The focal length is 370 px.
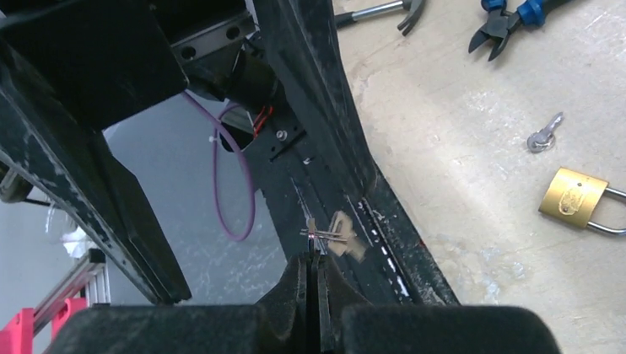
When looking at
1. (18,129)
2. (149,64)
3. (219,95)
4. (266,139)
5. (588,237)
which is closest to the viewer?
(18,129)

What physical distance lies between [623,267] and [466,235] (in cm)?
10.4

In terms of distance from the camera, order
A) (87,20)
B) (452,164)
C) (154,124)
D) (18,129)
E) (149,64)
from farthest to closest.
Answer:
(154,124) → (452,164) → (149,64) → (87,20) → (18,129)

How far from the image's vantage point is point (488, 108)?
1.033 feet

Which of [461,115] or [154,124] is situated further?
[154,124]

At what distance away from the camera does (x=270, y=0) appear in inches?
4.08

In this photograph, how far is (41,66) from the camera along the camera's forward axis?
0.369 ft

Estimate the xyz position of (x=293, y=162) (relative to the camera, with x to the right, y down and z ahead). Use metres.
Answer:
(-0.024, -0.018, 0.441)

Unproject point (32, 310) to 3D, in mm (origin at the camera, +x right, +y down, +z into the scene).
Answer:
(-587, 280, 765)

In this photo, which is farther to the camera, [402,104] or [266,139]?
[266,139]

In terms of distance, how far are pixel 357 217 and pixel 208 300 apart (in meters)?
0.244

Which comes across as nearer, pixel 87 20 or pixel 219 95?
pixel 87 20

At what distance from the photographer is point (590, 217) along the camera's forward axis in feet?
0.807

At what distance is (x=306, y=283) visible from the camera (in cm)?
9.5

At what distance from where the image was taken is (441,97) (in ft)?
1.130

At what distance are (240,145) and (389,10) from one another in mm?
255

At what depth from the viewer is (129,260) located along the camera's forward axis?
98 millimetres

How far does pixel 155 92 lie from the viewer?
0.461 feet

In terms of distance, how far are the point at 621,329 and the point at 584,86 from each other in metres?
0.174

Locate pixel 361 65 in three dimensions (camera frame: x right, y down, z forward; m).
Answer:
(0.055, -0.126, 0.413)

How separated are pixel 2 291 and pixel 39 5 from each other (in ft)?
7.553

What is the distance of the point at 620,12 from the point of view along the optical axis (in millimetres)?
269

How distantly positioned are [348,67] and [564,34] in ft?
0.692
